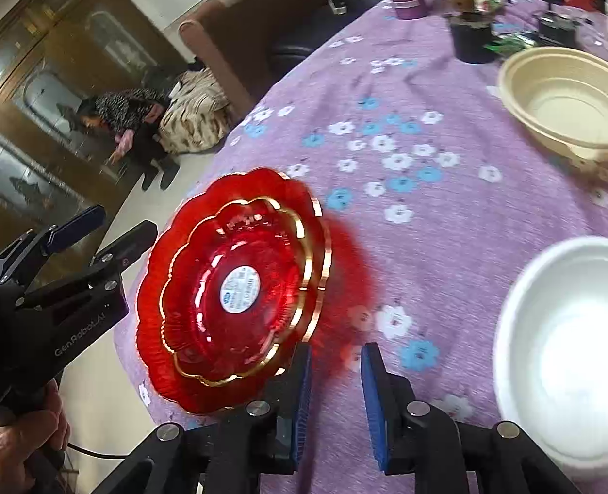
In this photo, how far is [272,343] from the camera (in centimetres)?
18.6

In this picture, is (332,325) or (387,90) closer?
(332,325)

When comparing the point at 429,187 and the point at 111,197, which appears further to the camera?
the point at 111,197

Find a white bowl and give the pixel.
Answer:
(590, 346)

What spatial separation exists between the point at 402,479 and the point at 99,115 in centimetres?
247.5

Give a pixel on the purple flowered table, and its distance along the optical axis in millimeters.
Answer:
(435, 181), 220 millimeters

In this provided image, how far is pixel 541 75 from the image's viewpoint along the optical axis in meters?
0.187

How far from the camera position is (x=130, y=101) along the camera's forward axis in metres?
1.763

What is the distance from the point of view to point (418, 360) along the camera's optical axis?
16.5cm

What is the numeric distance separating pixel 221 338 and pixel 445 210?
20.8cm

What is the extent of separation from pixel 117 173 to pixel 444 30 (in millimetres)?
3011

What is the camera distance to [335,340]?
0.641 feet

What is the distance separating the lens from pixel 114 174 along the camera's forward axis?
2470 mm

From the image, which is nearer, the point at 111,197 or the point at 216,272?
the point at 216,272

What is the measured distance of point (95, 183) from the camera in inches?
91.42

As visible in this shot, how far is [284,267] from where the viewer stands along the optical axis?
236 millimetres

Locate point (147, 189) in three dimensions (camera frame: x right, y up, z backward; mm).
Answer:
(-1404, 536, -2374)

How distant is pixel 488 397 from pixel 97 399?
2.377 metres

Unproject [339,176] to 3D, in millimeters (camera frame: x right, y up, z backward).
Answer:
(32, 64, -265)
